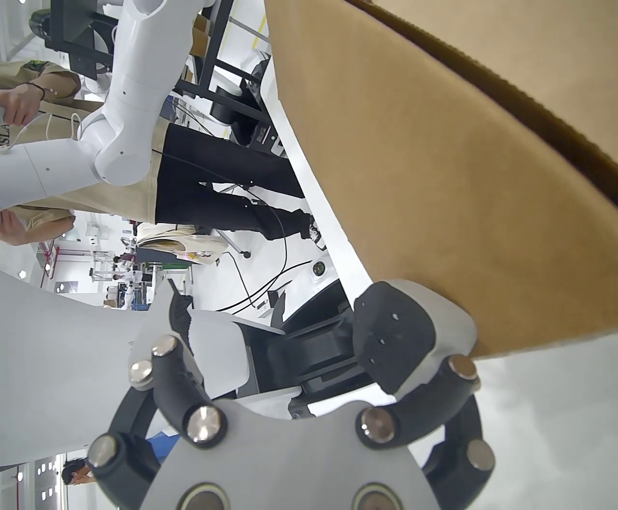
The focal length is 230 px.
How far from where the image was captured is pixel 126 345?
0.337 m

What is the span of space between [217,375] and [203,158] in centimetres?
68.4

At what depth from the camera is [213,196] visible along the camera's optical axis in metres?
0.863

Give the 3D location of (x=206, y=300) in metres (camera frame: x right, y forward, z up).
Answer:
(-0.990, 2.479, -0.450)

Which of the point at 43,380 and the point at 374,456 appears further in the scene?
the point at 43,380

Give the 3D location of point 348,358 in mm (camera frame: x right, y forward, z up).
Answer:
(134, 658, -282)

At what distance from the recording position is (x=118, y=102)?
34.7 centimetres

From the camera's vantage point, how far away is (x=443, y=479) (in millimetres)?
60

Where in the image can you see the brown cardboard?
(435,169)

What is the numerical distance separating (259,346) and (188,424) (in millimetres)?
662

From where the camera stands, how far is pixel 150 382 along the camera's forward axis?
7.5 cm

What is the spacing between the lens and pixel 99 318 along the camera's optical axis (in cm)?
34.1

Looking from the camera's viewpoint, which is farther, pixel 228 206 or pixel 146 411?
pixel 228 206

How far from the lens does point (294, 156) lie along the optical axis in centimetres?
40.9

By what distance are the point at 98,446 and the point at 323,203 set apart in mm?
323

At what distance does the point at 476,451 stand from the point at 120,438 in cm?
10.1

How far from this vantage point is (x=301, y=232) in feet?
3.616

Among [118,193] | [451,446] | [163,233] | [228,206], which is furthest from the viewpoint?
[163,233]
